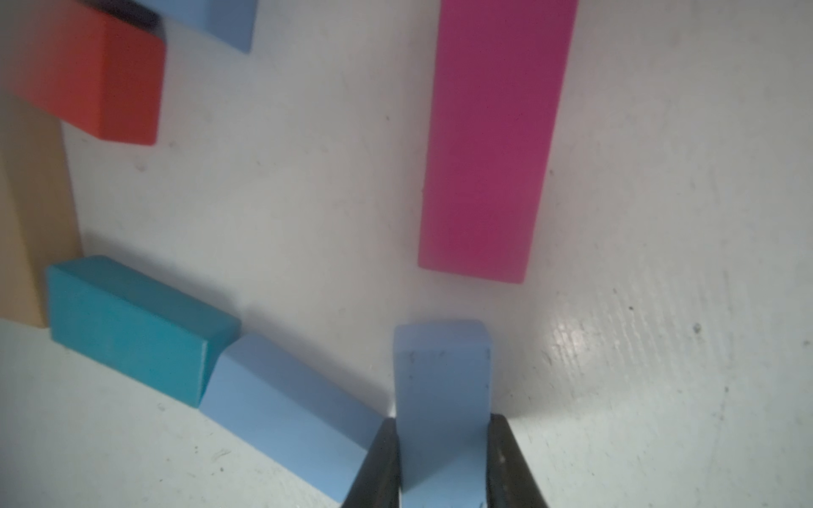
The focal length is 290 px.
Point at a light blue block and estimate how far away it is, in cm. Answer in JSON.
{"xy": [441, 352], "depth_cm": 7.3}
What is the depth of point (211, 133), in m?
0.09
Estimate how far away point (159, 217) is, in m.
0.10
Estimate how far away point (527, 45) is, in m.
0.06
